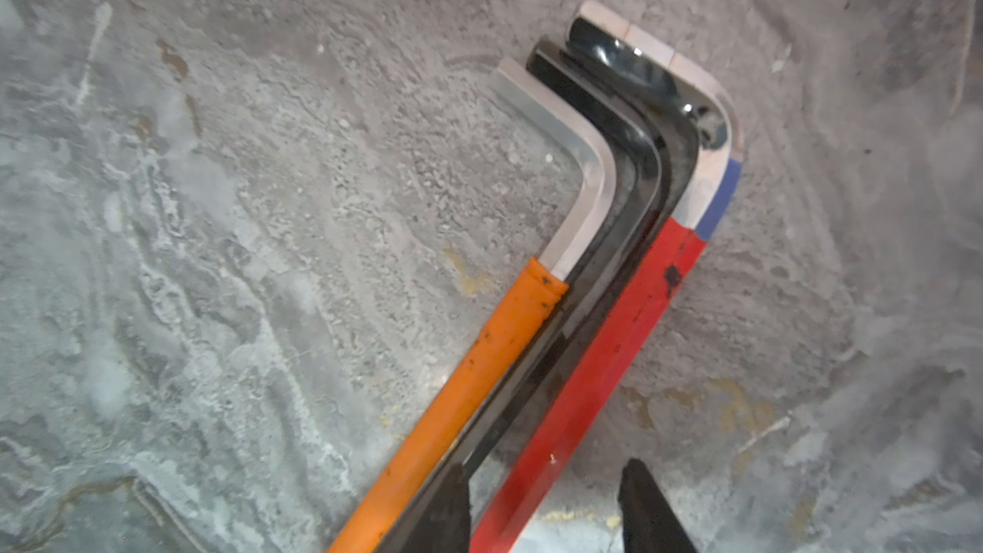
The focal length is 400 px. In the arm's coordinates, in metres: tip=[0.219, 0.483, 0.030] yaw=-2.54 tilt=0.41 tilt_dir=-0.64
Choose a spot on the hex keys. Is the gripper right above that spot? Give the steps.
Hex keys: pixel (642, 152)
Spot straight below the gripper: (537, 471)
Offset right in the picture: about 0.026 m
Offset up in the picture: about 0.073 m
Picture right, in the arm's axes = (cos(yaw), sin(yaw)) = (cos(-2.54), sin(-2.54)) = (-0.824, -0.566)
Picture up, in the arm's axes = (-sin(yaw), cos(yaw)) = (0.566, -0.824)
Move = offset right * picture right + offset up * picture up = 0.026 * (-0.824, -0.566) + 0.073 * (0.566, -0.824) = (0.020, -0.075) m
Target = tip + move = (0.219, 0.483) + (0.020, -0.075) = (0.239, 0.408) m
Length of the move = sqrt(0.020^2 + (-0.075)^2) = 0.078 m
Lined up (within 0.02 m)? 0.078 >= 0.02, so no
